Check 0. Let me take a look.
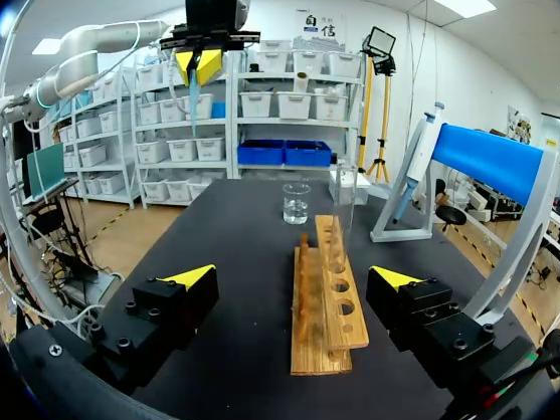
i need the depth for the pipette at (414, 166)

The pipette at (414, 166) appears at a camera distance of 29.4 centimeters.

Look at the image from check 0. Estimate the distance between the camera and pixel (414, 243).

Pixel (414, 243) is at a depth of 40.8 centimeters.

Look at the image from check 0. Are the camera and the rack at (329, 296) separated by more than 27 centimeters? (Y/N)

N.

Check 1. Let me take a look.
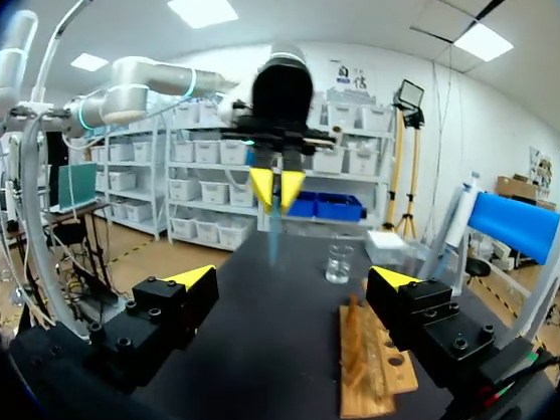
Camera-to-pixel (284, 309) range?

The scene depth at pixel (284, 309) is 39.4 centimeters.

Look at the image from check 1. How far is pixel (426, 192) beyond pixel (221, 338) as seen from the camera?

Along the optical axis, pixel (426, 192) is offset behind pixel (221, 338) by 185.9 centimeters.

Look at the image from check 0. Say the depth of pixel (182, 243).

In camera coordinates, pixel (182, 243) has a depth of 42.0 centimeters.

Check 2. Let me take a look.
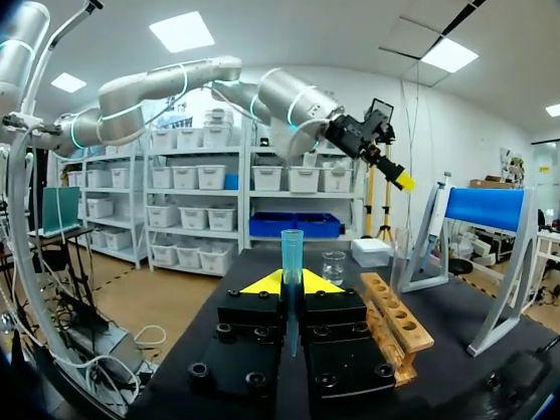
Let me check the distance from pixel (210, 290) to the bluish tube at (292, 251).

Pixel (210, 290) and the bluish tube at (292, 251) sit about 205.6 centimeters from each other.

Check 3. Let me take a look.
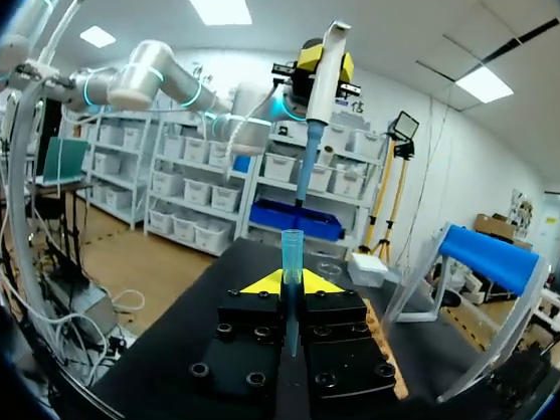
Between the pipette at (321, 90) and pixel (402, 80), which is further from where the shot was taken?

Comparing how far pixel (402, 80) and the pipette at (321, 90) are from the camera, the farther is pixel (402, 80).

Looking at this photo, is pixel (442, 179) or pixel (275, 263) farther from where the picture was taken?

Between pixel (442, 179) and pixel (275, 263), the more distant from the lens is pixel (442, 179).

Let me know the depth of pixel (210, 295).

From the lens, pixel (210, 295) is about 42.2 centimeters away.

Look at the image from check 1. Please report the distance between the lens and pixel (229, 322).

Pixel (229, 322) is at a depth of 34.6 centimeters.

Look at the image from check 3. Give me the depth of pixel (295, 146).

From where the picture was taken, pixel (295, 146) is about 229.4 centimeters away.

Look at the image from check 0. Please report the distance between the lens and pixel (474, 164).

Looking through the camera, pixel (474, 164) is about 18.8 centimeters away.

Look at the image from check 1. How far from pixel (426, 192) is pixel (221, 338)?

The straight-line distance between pixel (221, 338) and pixel (426, 192) is 269.1 centimeters.

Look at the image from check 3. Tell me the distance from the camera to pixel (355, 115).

Pixel (355, 115) appears at a camera distance of 224.9 centimeters.

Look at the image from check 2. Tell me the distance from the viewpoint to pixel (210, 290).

Pixel (210, 290) sits 188.6 centimeters from the camera.

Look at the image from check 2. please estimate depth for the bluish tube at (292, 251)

In camera coordinates, the bluish tube at (292, 251) has a depth of 10.5 centimeters.

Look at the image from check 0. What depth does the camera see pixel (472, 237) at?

The distance from the camera to pixel (472, 237) is 160.3 centimeters.

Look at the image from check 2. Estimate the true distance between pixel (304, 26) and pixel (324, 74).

As the crow flies, pixel (304, 26) to pixel (324, 74) is 86.1 centimeters.

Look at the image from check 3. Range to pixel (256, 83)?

The scene depth at pixel (256, 83) is 41.4 centimeters.

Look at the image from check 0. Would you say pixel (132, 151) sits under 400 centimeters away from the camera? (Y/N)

Y.

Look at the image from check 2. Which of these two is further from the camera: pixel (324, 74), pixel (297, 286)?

Seen from the camera, of pixel (324, 74) and pixel (297, 286) the further one is pixel (324, 74).

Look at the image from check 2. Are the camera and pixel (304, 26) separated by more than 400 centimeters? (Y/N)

N.

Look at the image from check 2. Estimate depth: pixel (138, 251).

The distance between the lens and pixel (138, 251) is 221.5 centimeters.

